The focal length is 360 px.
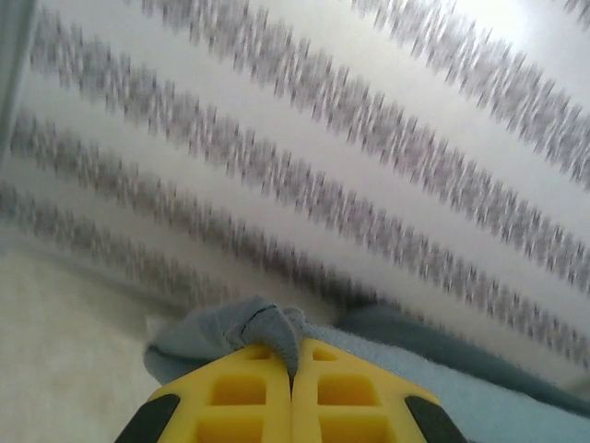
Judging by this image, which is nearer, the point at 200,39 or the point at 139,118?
the point at 200,39

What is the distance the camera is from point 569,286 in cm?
66.0

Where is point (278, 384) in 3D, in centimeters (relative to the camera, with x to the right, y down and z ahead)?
(-0.2, 3.0, 6.8)

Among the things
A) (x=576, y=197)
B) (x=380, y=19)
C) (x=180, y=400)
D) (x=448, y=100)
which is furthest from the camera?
(x=576, y=197)

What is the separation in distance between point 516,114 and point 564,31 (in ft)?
0.339

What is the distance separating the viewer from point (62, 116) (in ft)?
1.589

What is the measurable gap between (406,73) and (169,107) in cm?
31.3

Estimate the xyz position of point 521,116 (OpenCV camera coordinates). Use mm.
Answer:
(320, -148, 494)

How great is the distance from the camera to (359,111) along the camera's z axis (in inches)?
19.21

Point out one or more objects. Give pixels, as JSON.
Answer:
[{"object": "shirt", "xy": [230, 328]}]

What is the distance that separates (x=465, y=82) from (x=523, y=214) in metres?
0.249

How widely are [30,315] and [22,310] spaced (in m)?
0.013

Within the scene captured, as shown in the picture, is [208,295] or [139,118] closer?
[139,118]

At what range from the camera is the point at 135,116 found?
0.487 meters

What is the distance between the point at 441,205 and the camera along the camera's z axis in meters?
0.568

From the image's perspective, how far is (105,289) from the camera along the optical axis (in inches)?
24.90

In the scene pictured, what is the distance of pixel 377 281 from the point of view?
649 mm

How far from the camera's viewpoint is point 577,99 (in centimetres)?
48.3
